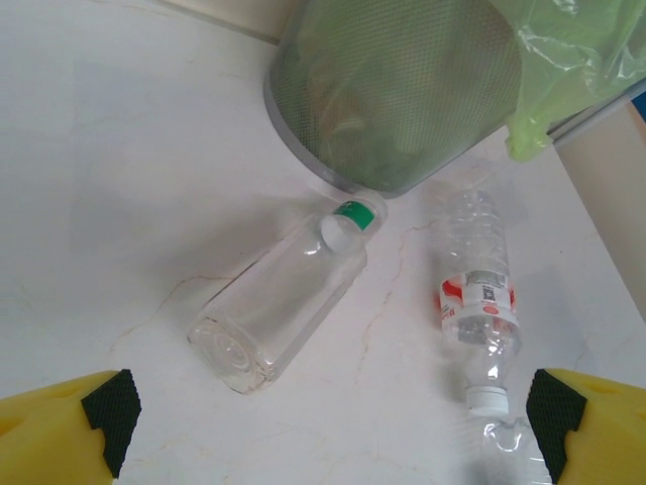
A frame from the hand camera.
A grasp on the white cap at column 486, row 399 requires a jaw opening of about 0.032 m.
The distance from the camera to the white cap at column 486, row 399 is 0.320 m.
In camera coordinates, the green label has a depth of 0.336 m.
